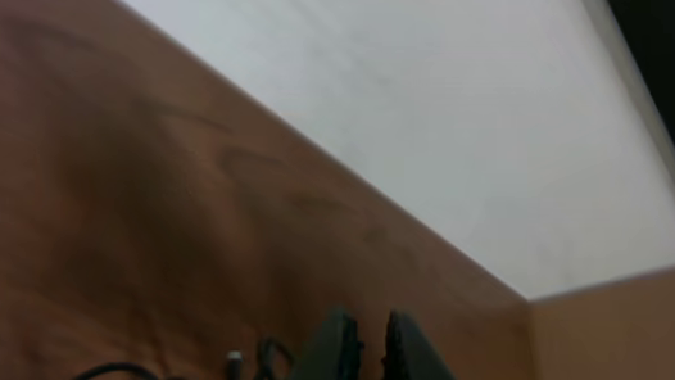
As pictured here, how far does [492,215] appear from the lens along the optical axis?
0.687 meters

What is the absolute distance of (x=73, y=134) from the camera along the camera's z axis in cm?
35.8

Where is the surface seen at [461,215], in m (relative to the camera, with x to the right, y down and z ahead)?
(0.210, 0.042, 0.696)

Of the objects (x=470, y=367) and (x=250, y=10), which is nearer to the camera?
(x=250, y=10)

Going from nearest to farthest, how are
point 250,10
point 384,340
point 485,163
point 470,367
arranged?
point 250,10 → point 384,340 → point 485,163 → point 470,367

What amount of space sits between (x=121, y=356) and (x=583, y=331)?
0.858 metres

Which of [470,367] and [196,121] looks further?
[470,367]

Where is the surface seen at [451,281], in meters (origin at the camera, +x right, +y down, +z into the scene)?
(0.204, 0.165, 0.740)

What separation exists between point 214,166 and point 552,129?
0.421 metres

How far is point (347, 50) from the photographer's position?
464mm

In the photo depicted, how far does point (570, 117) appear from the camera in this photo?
19.98 inches

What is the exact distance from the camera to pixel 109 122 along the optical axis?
0.384 metres

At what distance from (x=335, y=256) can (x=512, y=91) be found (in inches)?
11.77

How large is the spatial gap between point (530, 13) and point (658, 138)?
0.282 metres

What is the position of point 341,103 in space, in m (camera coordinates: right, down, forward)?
(0.006, -0.110, 0.527)

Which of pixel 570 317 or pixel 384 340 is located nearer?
pixel 384 340

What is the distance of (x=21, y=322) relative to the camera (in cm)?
29.1

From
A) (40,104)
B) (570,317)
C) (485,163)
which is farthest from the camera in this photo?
(570,317)

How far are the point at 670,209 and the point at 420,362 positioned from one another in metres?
0.772

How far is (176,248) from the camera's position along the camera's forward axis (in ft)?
1.276

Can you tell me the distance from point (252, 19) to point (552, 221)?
56.8 centimetres

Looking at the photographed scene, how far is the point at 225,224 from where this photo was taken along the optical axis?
0.436 m

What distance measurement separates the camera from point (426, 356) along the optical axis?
69 millimetres
